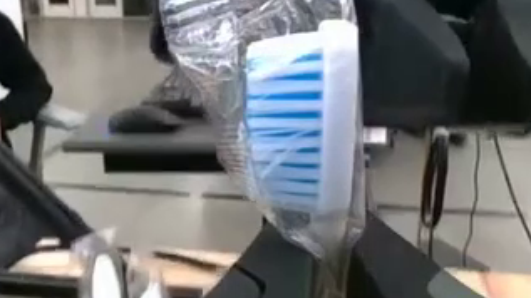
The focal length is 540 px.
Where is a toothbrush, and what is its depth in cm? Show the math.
Pixel: (300, 67)
Opposite edges: (245, 118), (355, 118)
Size in pixels = 355 - 245 = 110 px
True size ≈ 1.8 cm
Depth = focal length × true size / size in pixels = 540 × 1.8 / 110 = 8.8 cm
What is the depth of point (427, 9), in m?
0.137
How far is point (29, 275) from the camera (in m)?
0.577
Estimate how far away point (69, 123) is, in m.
1.520
